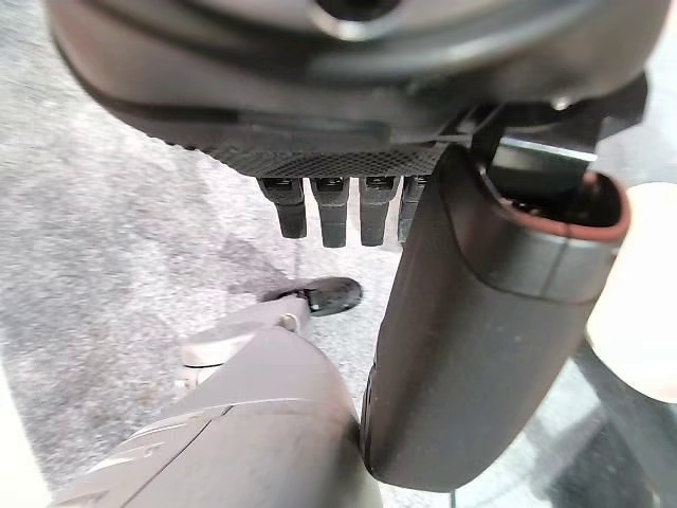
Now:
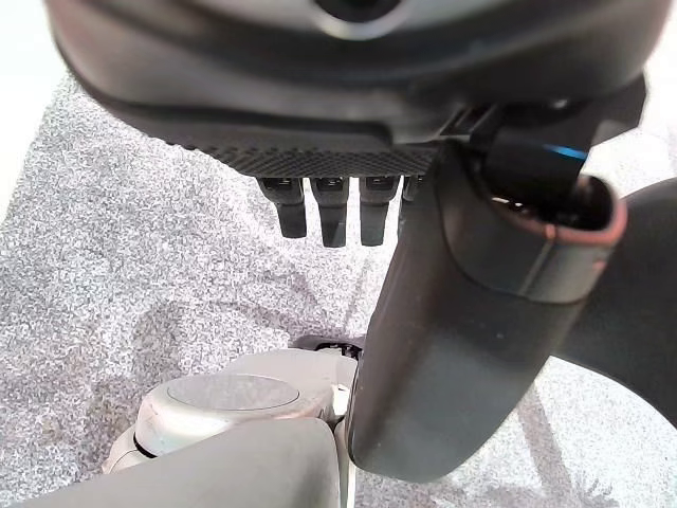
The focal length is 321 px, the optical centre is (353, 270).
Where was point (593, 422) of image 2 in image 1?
hidden
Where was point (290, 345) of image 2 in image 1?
[257, 303]
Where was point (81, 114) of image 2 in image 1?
[8, 163]
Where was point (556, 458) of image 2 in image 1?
hidden
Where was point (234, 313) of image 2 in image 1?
[205, 292]
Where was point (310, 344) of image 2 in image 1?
[272, 297]
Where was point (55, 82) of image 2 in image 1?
out of view
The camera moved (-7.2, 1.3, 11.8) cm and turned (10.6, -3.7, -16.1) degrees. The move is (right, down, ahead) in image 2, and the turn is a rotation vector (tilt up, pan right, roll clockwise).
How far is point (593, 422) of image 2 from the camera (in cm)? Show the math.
Same point in image 1: hidden, so can't triangulate
Depth ≈ 52.8 cm
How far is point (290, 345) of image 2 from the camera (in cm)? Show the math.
Same point in image 1: (257, 303)
Lens distortion: small
Without the rotation = (257, 303) rotated by (-10.6, 3.7, 16.1) degrees = (263, 337)
Disparity in x = 263 - 290 = -27 px
Pixels from centre = 263 - 353 = -90 px
Depth = (focal length × move right - pixels from centre × move ahead) / disparity = (321 × (-7.2) - (-90) × 11.8) / (-27) = (-2311.2 - (-1062)) / (-27) = -1249.2 / (-27) = 46.3 cm
